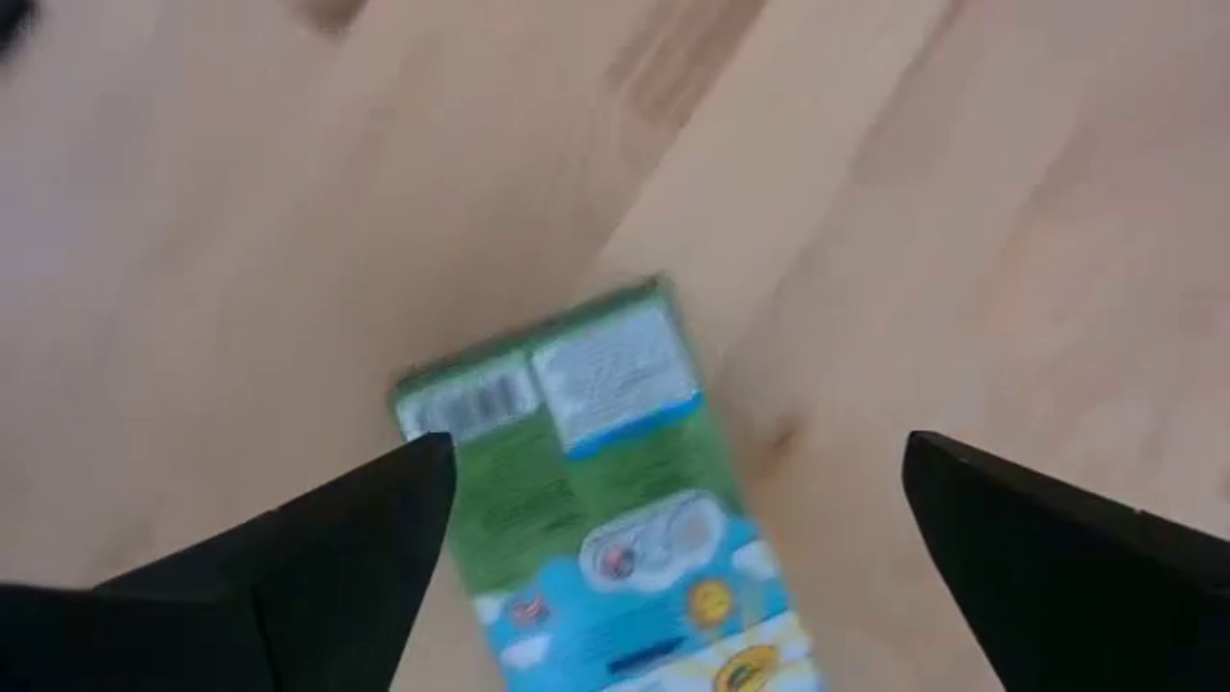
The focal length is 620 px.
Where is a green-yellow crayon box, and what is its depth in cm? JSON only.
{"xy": [585, 479], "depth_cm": 14.6}
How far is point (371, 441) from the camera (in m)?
0.173
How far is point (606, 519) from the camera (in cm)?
14.6
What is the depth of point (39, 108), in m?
0.172
